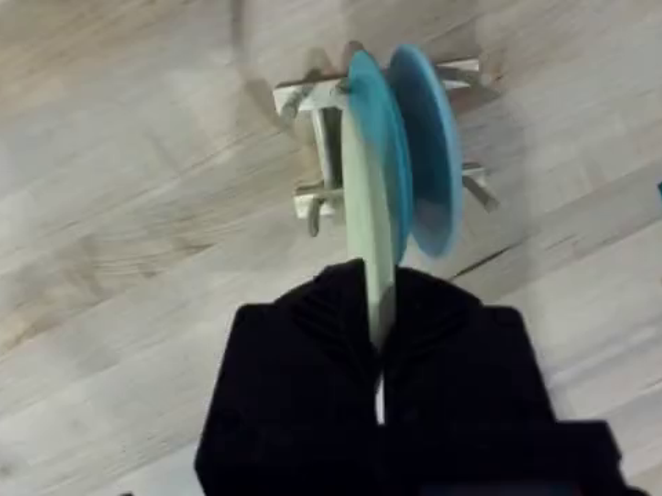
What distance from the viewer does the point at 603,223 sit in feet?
1.140

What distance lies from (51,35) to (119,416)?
10.79 inches

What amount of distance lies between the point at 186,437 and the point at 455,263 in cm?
25.3

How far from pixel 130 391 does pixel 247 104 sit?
236mm

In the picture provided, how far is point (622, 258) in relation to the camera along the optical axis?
1.169ft

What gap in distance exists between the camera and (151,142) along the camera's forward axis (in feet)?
1.088

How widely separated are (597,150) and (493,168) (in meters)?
0.073

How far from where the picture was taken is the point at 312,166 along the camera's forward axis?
33.5 centimetres

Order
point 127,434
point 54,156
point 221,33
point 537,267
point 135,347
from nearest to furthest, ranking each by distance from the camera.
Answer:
point 221,33, point 54,156, point 537,267, point 135,347, point 127,434

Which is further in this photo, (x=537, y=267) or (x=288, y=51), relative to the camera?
(x=537, y=267)

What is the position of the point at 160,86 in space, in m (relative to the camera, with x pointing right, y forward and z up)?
(-0.104, 0.319, 0.100)

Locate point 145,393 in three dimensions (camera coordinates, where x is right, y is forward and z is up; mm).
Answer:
(-140, 399, -111)

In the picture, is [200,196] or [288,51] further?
[200,196]

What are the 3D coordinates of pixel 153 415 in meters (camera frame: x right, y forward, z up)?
(-0.136, 0.406, -0.130)

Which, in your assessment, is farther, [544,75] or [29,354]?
[29,354]

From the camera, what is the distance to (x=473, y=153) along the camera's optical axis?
331 millimetres

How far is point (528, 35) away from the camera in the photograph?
30.4cm

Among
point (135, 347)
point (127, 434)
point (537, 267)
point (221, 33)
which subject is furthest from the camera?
point (127, 434)

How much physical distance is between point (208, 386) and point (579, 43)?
0.356 m

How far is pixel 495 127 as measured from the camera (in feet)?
1.065

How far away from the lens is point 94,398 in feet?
1.314

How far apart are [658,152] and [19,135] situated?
419 millimetres

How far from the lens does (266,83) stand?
318mm
